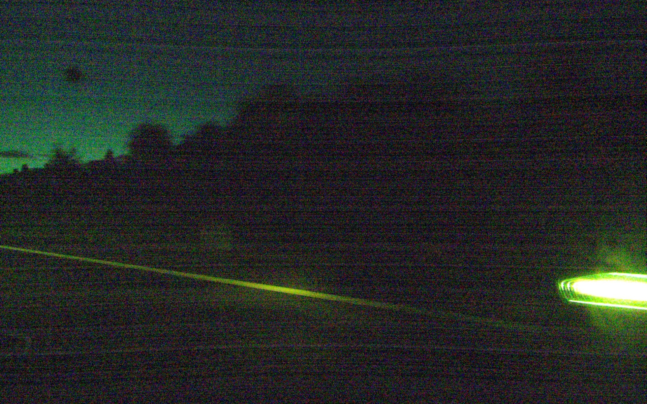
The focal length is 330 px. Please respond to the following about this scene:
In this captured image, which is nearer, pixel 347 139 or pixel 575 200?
pixel 575 200

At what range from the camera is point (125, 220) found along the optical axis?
22296mm

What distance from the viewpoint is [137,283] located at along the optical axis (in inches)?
271

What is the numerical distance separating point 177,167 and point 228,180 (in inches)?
411

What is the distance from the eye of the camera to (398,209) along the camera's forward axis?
48.5ft

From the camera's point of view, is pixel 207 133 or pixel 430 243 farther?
pixel 207 133

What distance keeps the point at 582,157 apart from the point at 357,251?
10228 mm

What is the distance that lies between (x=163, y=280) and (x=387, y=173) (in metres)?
13.4

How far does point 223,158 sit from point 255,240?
12.8 m

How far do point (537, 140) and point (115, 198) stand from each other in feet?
104

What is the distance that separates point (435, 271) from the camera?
7.96m

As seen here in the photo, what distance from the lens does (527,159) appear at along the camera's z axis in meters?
13.7

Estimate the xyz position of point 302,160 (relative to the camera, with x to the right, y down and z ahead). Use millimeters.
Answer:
(-1228, -2638, 18815)

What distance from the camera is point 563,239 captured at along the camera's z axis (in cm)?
1027

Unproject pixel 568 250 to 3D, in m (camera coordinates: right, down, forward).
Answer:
(7.17, 1.21, 9.71)

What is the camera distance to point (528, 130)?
14782 millimetres

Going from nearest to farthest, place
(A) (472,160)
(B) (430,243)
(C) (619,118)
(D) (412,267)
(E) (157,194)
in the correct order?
1. (D) (412,267)
2. (B) (430,243)
3. (C) (619,118)
4. (A) (472,160)
5. (E) (157,194)

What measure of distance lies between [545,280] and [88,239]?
64.5ft

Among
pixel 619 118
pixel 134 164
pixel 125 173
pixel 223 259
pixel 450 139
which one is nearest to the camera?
pixel 223 259

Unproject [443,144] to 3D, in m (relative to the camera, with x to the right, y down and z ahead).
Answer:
(6.17, -3.16, 17.01)

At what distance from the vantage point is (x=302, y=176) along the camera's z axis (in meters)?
19.2

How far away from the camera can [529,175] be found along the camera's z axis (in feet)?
46.0

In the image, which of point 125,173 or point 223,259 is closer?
point 223,259
